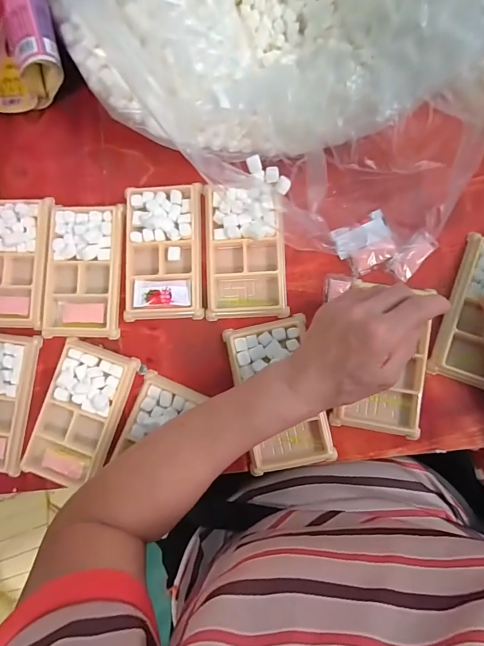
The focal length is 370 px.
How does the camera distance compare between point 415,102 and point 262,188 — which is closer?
point 415,102

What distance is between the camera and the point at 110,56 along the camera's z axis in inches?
13.22

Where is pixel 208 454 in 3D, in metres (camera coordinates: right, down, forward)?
(-0.025, 0.099, 0.281)

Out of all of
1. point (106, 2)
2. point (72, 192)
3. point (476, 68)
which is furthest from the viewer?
point (72, 192)

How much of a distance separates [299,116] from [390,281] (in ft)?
0.57

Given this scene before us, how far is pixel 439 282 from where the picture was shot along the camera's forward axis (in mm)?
358

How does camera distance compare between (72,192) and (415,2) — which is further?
(72,192)

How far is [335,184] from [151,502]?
1.066 ft

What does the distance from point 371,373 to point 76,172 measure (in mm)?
359

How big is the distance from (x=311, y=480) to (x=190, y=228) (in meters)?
0.27

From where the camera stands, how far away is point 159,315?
0.37 metres

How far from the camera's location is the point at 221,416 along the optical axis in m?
0.29

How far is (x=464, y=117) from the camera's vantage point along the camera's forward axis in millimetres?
293

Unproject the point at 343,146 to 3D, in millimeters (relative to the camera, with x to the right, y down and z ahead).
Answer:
(90, -155, 328)

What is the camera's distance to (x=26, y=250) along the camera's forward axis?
1.284 feet

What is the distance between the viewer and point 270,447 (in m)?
0.35

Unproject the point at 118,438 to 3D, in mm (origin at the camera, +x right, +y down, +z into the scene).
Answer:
(-121, 114, 366)

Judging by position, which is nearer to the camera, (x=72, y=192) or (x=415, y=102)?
(x=415, y=102)

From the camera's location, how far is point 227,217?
363 millimetres

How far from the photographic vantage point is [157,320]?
0.38 m

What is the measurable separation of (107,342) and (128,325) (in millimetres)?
27

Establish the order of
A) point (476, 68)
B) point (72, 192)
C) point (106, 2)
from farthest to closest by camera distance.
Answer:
point (72, 192) > point (106, 2) > point (476, 68)

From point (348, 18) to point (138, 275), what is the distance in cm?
30.6
